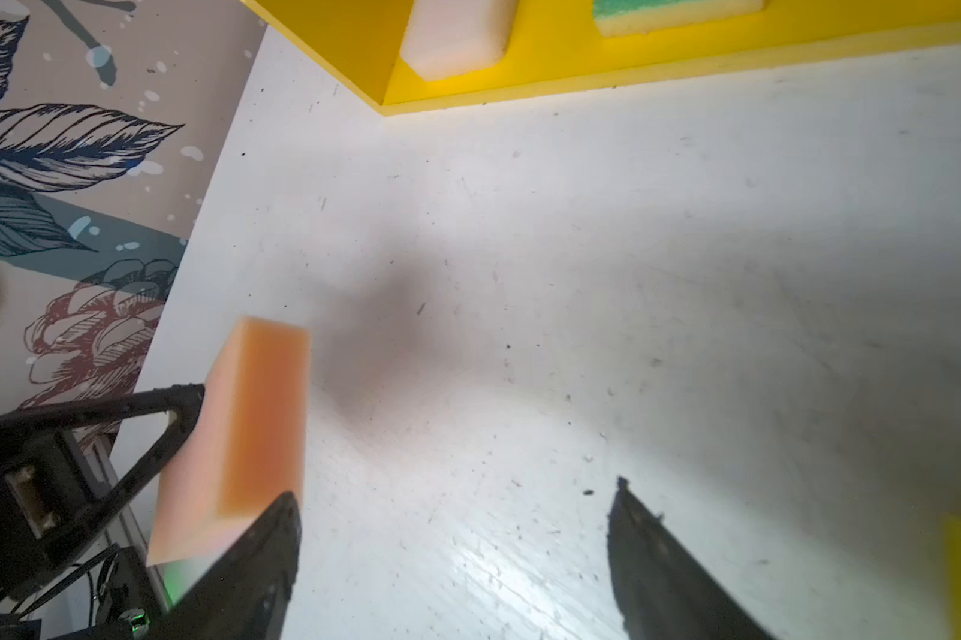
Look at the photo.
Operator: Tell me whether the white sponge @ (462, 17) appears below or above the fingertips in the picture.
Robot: above
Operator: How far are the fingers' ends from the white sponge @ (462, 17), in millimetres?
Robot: 248 millimetres
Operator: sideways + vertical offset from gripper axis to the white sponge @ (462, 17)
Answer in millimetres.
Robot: 8 millimetres right, 110 millimetres up
